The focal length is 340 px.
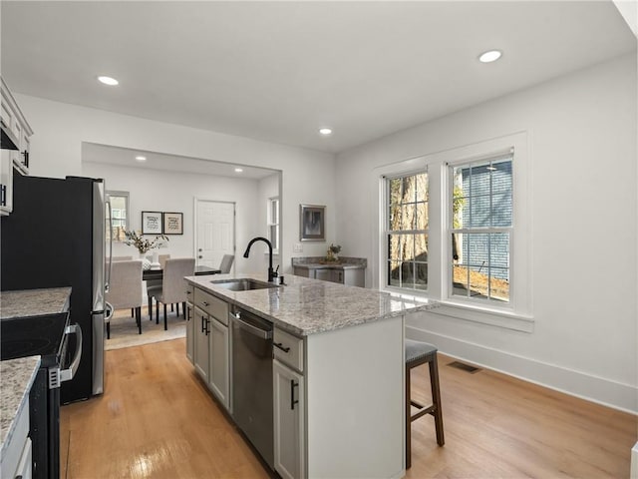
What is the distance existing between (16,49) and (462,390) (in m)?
4.11

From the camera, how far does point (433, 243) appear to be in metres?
3.74

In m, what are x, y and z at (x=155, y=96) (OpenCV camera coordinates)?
(-1.48, -1.29, 3.09)

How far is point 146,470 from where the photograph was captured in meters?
1.83

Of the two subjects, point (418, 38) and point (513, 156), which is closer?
point (418, 38)

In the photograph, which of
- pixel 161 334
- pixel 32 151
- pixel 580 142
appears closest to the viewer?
pixel 580 142

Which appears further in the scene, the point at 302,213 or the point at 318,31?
the point at 302,213

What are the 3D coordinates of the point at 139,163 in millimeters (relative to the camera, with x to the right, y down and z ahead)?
(-3101, -1314, 5883)

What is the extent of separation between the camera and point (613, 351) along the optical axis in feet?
8.12

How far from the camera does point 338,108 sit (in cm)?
342

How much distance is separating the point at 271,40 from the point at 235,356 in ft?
6.70

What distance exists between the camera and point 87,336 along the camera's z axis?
8.52 ft

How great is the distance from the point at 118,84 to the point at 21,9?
919 millimetres

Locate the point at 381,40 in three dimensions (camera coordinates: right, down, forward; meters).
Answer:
(0.41, -1.30, 2.23)

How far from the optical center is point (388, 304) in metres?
1.86

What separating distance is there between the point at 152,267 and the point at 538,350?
16.0 ft

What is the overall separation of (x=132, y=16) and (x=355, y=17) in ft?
4.28

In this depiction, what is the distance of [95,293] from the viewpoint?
8.55 ft

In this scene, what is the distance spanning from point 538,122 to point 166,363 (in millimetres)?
4025

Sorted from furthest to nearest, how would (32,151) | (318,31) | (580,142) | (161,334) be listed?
(161,334)
(32,151)
(580,142)
(318,31)

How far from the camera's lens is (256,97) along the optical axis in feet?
10.3

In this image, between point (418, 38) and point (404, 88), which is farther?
point (404, 88)

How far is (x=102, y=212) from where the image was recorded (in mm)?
2643
